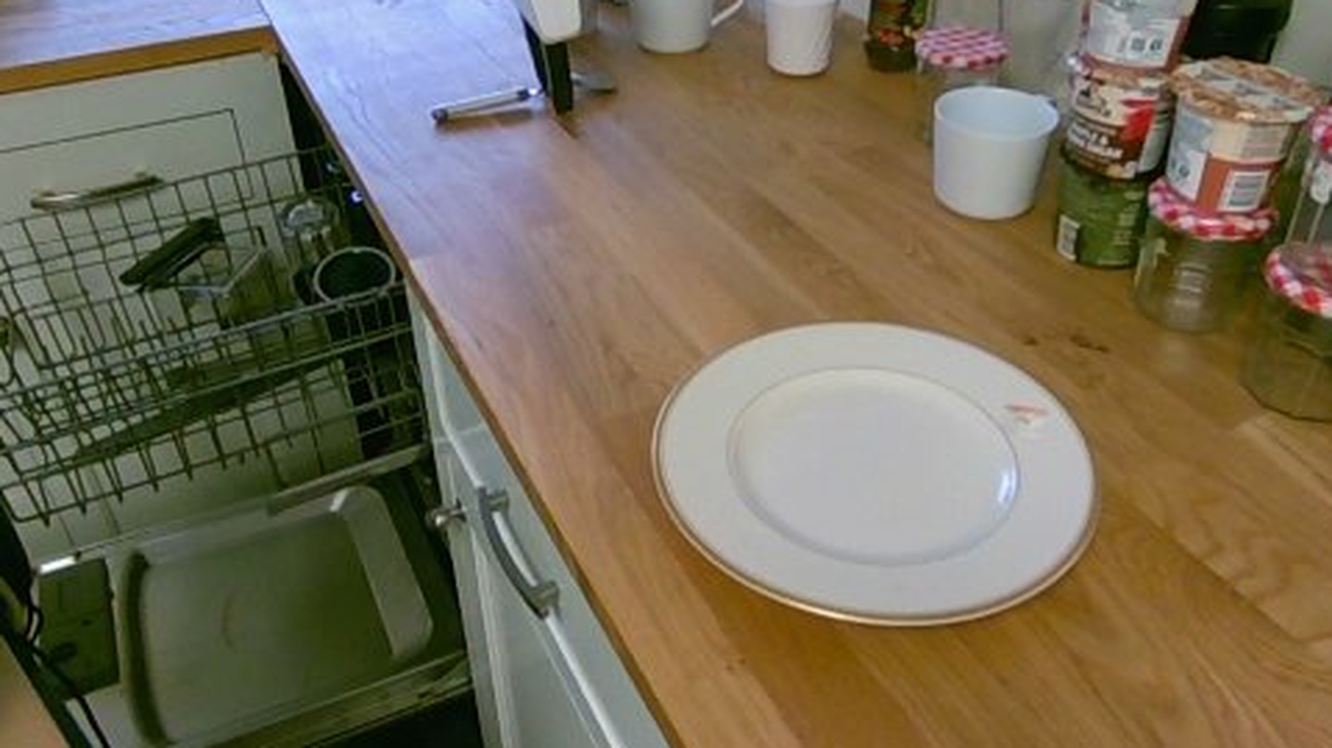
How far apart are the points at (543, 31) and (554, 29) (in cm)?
1.0
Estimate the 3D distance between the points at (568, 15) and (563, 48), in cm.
6.6
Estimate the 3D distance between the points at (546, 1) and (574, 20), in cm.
3.0
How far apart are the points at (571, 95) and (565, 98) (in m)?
0.006
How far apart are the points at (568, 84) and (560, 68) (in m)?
0.021
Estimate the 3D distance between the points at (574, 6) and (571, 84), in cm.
10.7
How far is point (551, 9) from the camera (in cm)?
95.5
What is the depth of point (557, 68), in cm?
103.6
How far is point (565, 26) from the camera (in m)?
0.966
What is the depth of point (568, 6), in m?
0.959
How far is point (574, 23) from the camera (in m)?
0.967
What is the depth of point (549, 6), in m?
0.954
